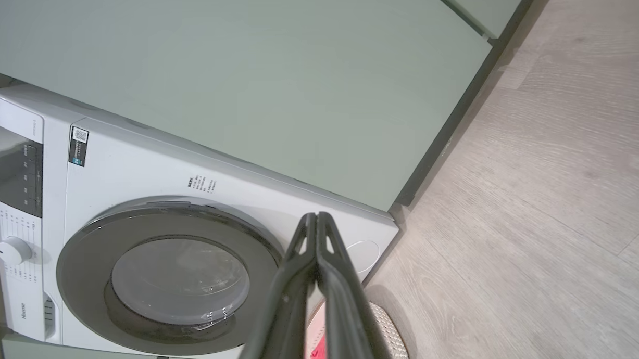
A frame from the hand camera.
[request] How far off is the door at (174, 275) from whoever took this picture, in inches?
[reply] 23.5 inches
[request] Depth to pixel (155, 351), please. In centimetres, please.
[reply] 61.2 centimetres
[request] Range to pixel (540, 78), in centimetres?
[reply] 51.8 centimetres
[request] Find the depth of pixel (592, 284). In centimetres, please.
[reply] 33.3 centimetres
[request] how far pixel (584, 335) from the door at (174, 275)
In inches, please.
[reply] 30.5 inches
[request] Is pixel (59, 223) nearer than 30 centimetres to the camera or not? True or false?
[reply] false
